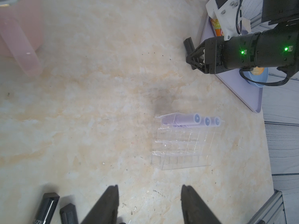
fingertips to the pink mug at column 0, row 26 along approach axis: 5.7 cm
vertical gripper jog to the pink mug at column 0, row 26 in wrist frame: 9.6 cm up
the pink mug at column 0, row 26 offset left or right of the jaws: 11.0 cm left
